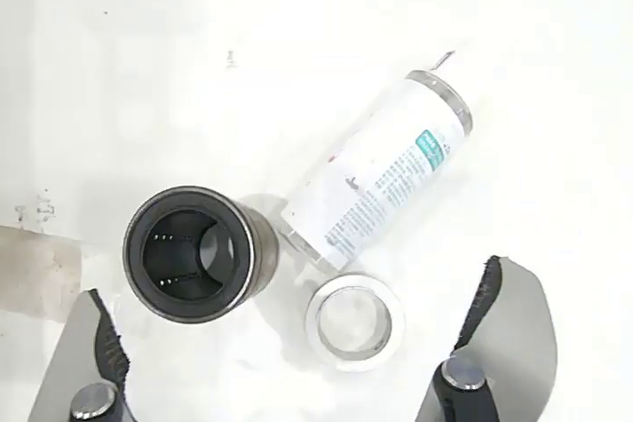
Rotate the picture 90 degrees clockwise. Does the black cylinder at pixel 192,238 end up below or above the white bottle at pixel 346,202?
above
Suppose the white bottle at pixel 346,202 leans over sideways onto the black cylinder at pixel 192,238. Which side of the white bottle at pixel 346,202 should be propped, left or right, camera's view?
left
